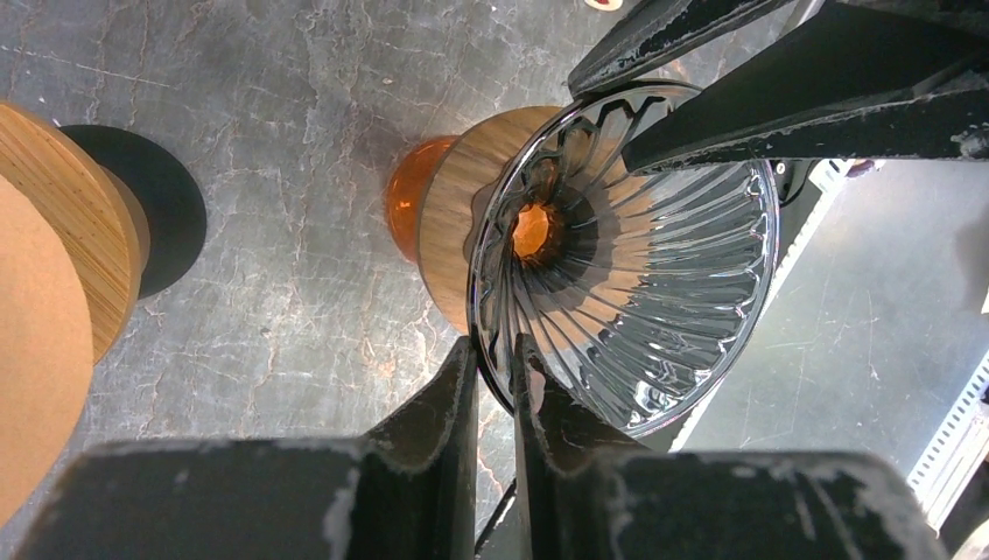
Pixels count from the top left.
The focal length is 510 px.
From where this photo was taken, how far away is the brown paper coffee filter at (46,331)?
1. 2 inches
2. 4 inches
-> 2
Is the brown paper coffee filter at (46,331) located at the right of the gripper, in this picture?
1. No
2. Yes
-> 1
